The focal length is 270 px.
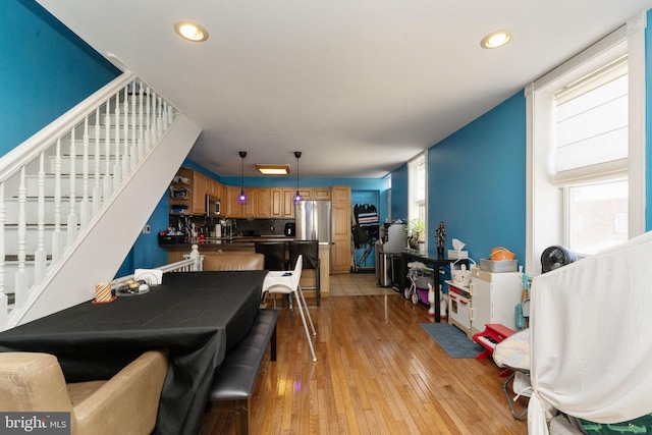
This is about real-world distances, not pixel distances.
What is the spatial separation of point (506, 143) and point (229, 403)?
10.9ft

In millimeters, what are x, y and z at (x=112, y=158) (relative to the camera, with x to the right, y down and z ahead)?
(-1854, -513, 2357)

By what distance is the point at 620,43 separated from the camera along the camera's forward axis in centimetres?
181

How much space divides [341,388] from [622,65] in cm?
311

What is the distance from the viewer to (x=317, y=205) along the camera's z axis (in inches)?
268

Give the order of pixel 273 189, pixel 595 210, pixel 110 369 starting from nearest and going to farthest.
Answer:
pixel 110 369
pixel 595 210
pixel 273 189

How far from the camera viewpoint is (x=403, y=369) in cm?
236

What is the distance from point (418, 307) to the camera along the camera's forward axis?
418cm

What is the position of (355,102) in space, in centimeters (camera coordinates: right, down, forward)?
(31, -121, 285)

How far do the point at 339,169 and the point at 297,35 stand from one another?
14.8 ft

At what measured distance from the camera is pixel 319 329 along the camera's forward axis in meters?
3.28

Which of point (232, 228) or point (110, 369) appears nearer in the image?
point (110, 369)

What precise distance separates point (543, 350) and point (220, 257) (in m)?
2.88

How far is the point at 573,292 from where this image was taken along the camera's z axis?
3.66ft

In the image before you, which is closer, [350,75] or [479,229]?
[350,75]

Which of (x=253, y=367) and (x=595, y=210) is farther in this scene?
(x=595, y=210)

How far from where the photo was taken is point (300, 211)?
6.83 meters

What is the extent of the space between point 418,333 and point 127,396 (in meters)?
2.89

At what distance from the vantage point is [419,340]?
294 cm

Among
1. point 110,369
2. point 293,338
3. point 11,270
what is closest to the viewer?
point 110,369

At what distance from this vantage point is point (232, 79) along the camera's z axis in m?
2.42

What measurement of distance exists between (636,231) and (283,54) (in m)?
2.68

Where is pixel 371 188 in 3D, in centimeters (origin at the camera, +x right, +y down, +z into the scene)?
(126, -79, 755)
